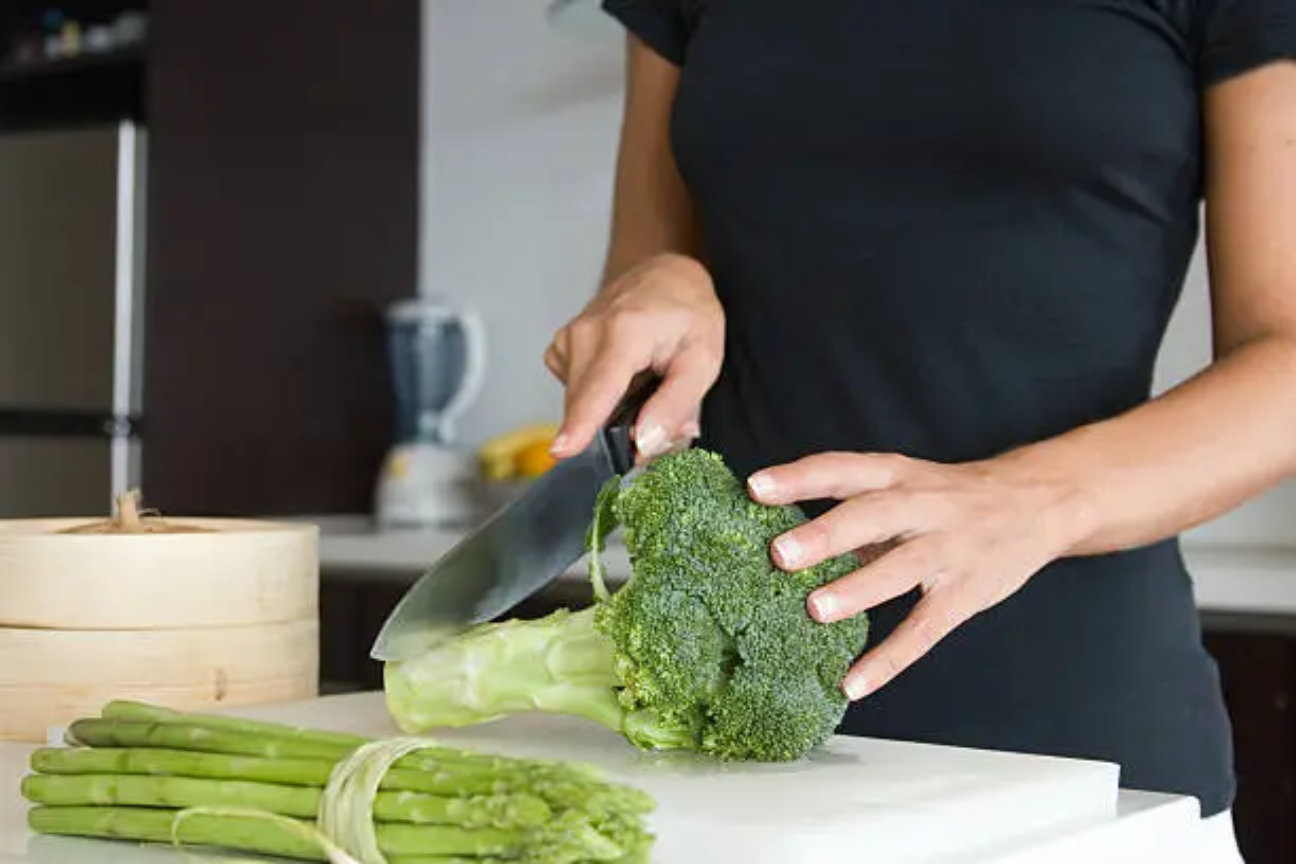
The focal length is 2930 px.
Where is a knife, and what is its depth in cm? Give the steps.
Pixel: (515, 543)
Opposite edges: (384, 661), (659, 382)
Span in pixels = √((659 − 384)² + (661 − 382)²) = 392 px
Real span ≈ 16.3 cm
Depth = focal length × real span / span in pixels = 2930 × 16.3 / 392 = 121.8 cm
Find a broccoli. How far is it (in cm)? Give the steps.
Pixel: (663, 632)
Opposite edges: (384, 687), (862, 615)
Span in pixels = √((862 − 384)² + (687 − 615)²) = 483 px
Real span ≈ 18.1 cm
Depth = focal length × real span / span in pixels = 2930 × 18.1 / 483 = 109.8 cm
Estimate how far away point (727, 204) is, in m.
1.455
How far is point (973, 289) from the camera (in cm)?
138.3
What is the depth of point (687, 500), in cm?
110.4
